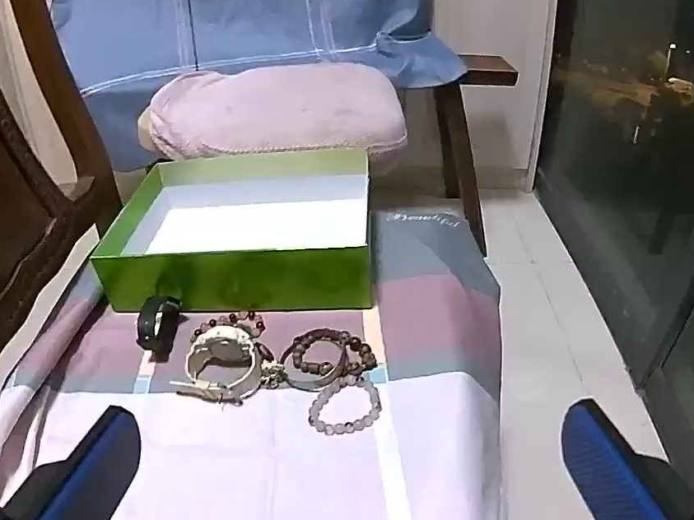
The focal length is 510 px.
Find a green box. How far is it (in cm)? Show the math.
Location: (258, 229)
Endpoints: (102, 237), (369, 227)
Size in pixels = √((369 − 102)² + (237 − 227)²) = 267 px
Actual size ≈ 29.9 cm
Depth = focal length × actual size ÷ size in pixels = 510 × 29.9 ÷ 267 = 57.1 cm
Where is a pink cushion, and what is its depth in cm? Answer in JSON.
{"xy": [309, 106], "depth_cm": 71.8}
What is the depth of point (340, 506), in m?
0.323
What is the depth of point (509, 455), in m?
0.806
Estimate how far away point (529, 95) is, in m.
1.317
